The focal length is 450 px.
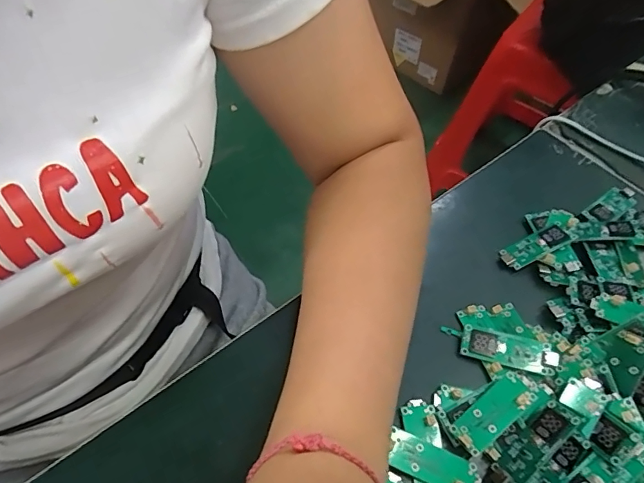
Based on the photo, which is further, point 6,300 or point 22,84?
point 6,300

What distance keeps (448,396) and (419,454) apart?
37 mm

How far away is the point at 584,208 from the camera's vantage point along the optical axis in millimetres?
340

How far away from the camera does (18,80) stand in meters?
0.145

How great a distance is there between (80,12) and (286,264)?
396 millimetres

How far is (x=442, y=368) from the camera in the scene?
10.61 inches

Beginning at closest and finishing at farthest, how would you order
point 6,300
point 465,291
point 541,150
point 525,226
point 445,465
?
point 6,300 → point 445,465 → point 465,291 → point 525,226 → point 541,150

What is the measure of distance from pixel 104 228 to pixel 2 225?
0.034m

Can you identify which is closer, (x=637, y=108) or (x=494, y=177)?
(x=494, y=177)

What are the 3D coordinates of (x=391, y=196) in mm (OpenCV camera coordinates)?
(38, -25, 256)

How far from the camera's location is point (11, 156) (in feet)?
0.488

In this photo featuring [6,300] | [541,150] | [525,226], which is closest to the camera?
[6,300]

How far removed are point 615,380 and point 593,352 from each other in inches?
0.75

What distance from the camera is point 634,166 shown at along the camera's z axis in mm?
373

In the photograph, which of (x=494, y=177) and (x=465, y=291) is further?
(x=494, y=177)

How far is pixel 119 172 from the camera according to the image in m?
0.169

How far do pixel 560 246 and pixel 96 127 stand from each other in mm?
285

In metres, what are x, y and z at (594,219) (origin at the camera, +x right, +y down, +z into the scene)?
(0.193, -0.015, 0.331)

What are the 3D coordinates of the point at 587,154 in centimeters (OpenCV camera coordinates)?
(21.7, -7.1, 38.2)

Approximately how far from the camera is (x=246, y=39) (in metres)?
0.212

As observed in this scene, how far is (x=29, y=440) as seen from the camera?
312 millimetres

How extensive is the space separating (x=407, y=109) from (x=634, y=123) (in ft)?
0.848

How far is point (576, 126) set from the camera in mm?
396
